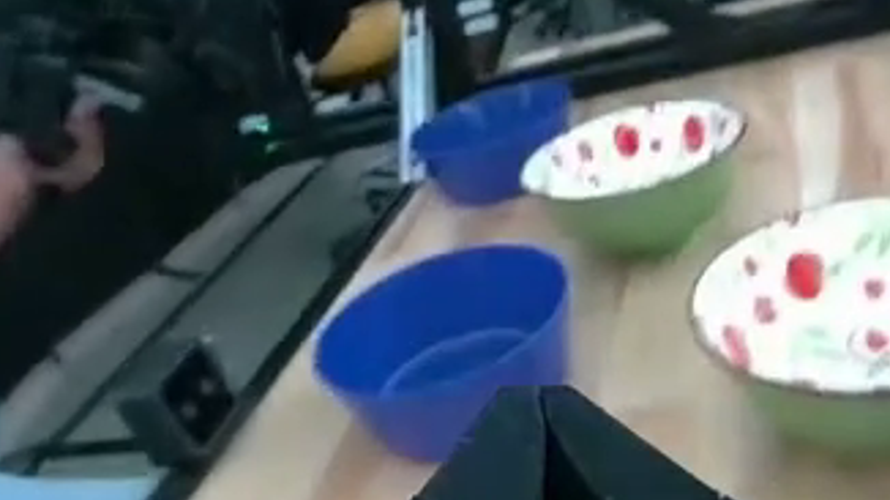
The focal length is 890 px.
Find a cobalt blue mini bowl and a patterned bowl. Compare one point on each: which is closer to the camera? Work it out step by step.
Cobalt blue mini bowl: pixel (465, 151), depth ≈ 58.7 cm
Patterned bowl: pixel (667, 146), depth ≈ 50.8 cm
Compare the depths: 50.8 < 58.7
Closer: patterned bowl
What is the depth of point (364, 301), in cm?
43.3
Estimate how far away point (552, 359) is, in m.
0.37
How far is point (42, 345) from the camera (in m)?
2.87
